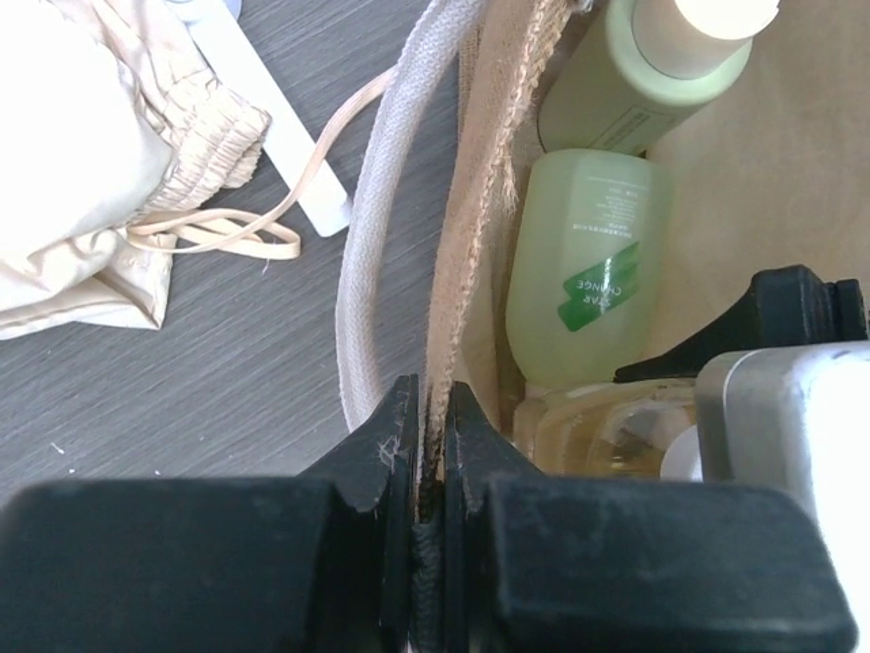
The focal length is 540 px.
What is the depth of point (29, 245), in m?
0.258
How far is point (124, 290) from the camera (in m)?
0.339
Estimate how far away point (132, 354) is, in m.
0.348
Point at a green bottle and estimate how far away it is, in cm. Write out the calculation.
Position in the image: (587, 264)
Opposite edges: (515, 259), (657, 283)
Span in pixels = sqrt((657 - 515)^2 + (283 - 259)^2) = 144 px
True span: about 8.0 cm
Distance from the camera = focal length * true span / span in pixels = 540 * 8.0 / 144 = 30.0 cm
